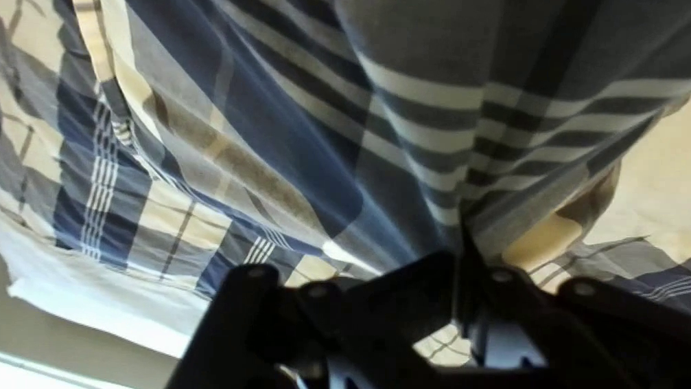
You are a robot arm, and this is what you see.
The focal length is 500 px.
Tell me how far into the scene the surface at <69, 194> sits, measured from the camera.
I'd say 92.3 centimeters.
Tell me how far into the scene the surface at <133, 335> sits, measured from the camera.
I'd say 142.1 centimeters.
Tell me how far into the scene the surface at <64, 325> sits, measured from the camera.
I'd say 161.7 centimeters.
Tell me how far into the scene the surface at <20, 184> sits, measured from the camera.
I'd say 96.4 centimeters.
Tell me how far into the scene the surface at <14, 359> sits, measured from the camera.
I'd say 153.6 centimeters.
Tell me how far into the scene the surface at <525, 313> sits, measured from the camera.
I'd say 10.6 centimeters.
